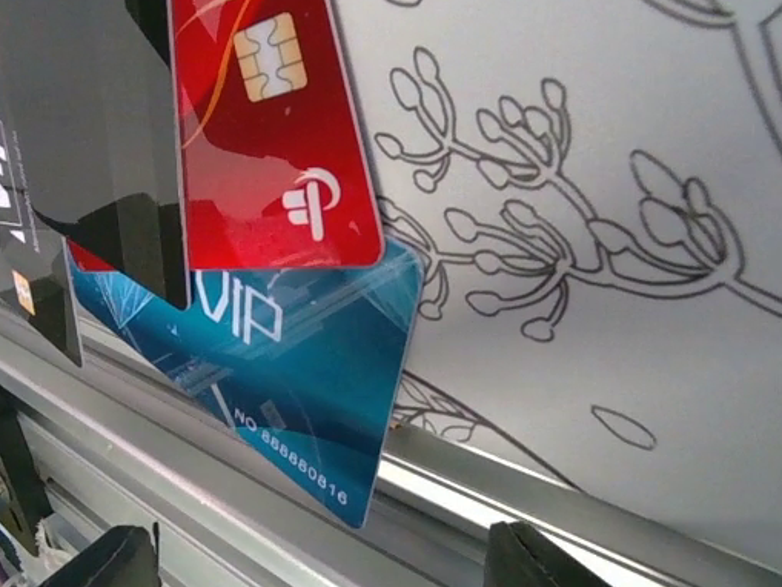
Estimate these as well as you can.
Would pulling the black VIP card at (x=80, y=5) toward the blue VIP card at (x=283, y=348) mean dragging it to the left in the image?
[A] yes
[B] no
B

If the image were rotated 180 degrees, which side of the black VIP card at (x=80, y=5) would the blue VIP card at (x=283, y=348) be on, right or left?
[A] left
[B] right
A

